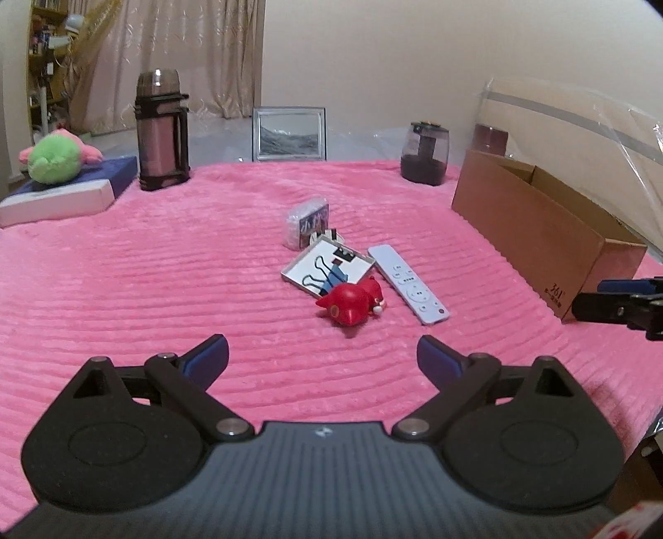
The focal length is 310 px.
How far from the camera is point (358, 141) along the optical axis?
3.869 feet

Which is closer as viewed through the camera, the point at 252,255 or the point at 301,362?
the point at 301,362

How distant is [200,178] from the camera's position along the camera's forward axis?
67.7 cm

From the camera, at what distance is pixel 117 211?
52.7cm

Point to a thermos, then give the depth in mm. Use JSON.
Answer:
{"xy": [162, 131], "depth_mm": 584}

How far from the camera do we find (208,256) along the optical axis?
41.4 centimetres

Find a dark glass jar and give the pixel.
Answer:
(426, 153)

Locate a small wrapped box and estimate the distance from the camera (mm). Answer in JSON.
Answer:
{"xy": [307, 222], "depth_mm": 438}

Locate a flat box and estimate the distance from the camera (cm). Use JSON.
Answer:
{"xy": [66, 201], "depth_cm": 48.3}

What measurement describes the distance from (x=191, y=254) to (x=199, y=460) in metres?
0.404

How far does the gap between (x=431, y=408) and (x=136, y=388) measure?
88 mm

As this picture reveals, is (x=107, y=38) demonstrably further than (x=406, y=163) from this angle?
Yes

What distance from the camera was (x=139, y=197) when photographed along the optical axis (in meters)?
0.581

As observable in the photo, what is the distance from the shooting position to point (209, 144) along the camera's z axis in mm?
993

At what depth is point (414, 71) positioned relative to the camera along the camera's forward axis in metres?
1.316

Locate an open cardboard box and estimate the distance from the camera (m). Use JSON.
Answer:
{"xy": [539, 232], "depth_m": 0.358}

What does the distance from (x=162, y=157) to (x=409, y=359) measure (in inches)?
25.98

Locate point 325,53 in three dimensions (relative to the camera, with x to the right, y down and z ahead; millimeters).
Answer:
(15, -960, 1184)

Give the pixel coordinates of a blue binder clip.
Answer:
[334, 279]

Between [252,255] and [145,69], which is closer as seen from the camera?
[252,255]

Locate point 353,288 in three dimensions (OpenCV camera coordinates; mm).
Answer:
(32, 27, 321)

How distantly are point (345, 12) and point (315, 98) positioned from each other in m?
0.473

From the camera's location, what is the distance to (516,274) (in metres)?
0.401
